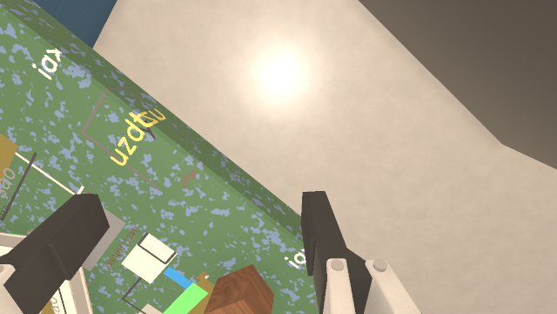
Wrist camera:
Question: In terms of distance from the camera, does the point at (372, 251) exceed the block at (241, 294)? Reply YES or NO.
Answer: YES

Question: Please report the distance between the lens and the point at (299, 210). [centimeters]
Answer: About 110.8 cm.

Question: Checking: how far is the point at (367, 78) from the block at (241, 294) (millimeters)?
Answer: Looks like 885 mm.

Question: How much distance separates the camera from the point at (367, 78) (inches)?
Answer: I'd say 35.9 in.

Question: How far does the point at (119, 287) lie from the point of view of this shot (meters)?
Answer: It's 0.193 m away.

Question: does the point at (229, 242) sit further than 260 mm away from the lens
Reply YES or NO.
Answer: NO

